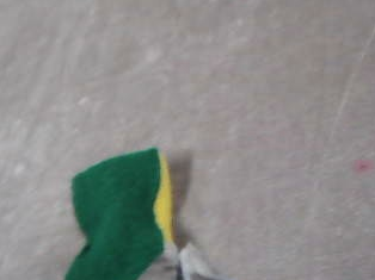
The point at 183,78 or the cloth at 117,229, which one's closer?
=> the cloth at 117,229
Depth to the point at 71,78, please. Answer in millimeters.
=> 528 mm
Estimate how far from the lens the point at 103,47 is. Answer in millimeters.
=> 545 mm
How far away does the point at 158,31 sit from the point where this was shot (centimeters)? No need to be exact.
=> 52 cm
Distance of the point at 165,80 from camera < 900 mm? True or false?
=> true
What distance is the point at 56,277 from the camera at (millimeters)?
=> 358 mm
